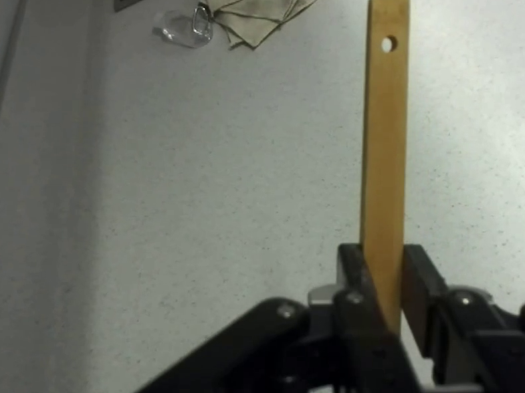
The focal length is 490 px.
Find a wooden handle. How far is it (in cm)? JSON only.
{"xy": [385, 94], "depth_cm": 15.8}
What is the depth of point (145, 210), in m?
0.479
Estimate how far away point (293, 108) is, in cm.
48.5
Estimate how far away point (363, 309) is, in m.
0.123
